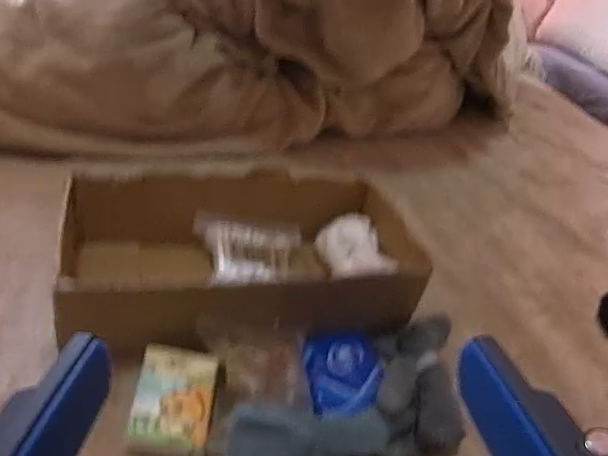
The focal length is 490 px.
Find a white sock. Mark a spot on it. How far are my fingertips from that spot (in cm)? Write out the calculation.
Where the fingertips would meet: pixel (278, 341), depth ≈ 13.1 cm
White sock: pixel (354, 245), depth ≈ 37.9 cm
Forward = object depth - fingertip depth = 37.9 - 13.1 = 24.8 cm
Right of the fingertips ≈ 6.0 cm
Down from the fingertips ≈ -1.1 cm
Total distance = √(forward² + right² + down²) = √(24.8² + 6.0² + (-1.1)²) = 25.5 cm
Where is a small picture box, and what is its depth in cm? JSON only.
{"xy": [173, 402], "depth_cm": 25.9}
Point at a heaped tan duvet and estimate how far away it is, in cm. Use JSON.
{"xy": [142, 20], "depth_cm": 45.9}
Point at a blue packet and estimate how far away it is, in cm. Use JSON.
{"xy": [339, 371], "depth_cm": 30.6}
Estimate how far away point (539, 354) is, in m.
0.36
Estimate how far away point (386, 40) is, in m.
0.50
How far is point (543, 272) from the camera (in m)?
0.45
